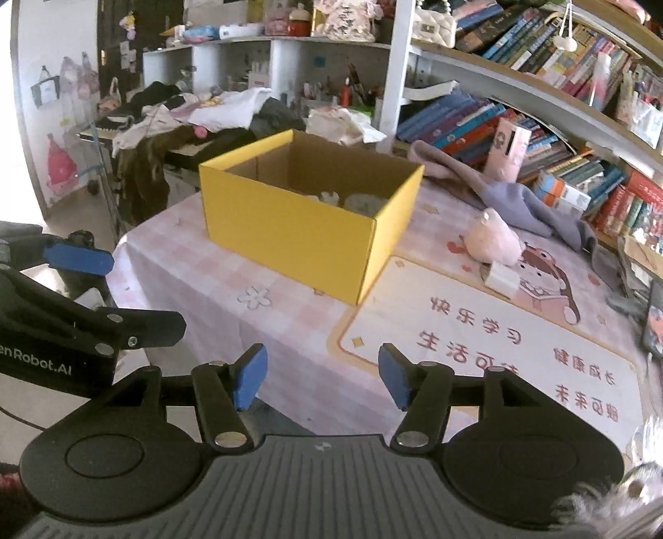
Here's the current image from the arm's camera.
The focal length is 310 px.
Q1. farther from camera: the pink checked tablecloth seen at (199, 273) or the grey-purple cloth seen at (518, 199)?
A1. grey-purple cloth

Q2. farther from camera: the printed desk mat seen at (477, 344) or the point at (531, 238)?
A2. point at (531, 238)

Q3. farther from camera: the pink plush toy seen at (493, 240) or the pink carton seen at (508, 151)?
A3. pink carton

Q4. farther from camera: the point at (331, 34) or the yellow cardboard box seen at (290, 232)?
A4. point at (331, 34)

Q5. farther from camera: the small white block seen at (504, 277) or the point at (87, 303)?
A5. point at (87, 303)

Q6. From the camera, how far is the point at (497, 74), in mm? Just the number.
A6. 548

